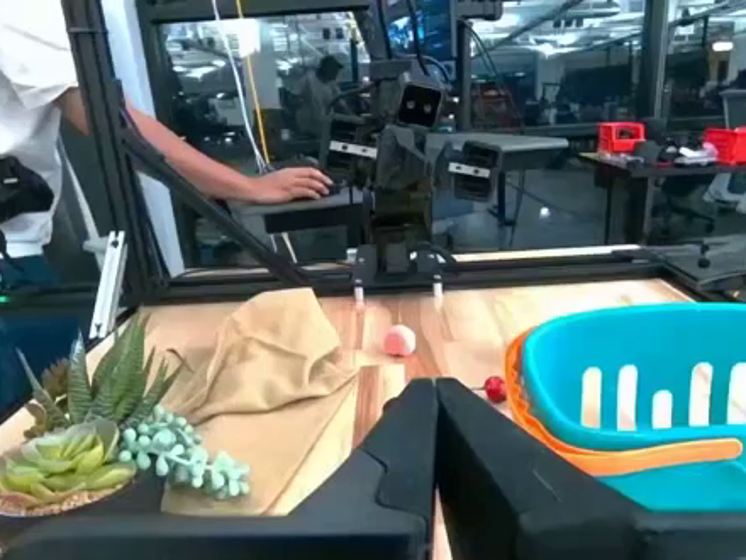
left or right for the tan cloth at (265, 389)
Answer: left
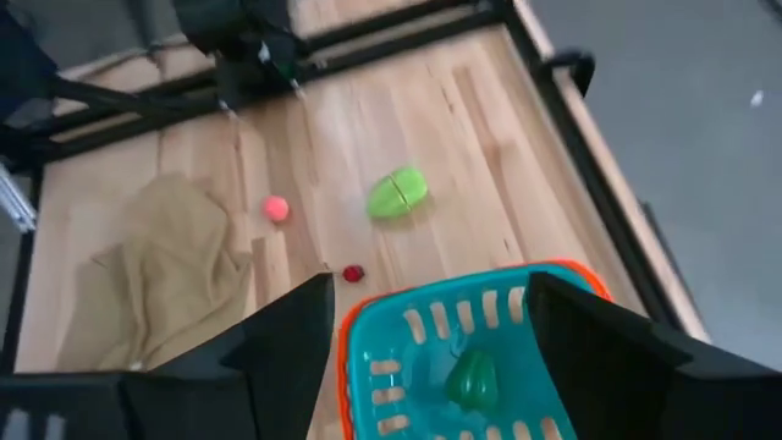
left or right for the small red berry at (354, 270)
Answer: left
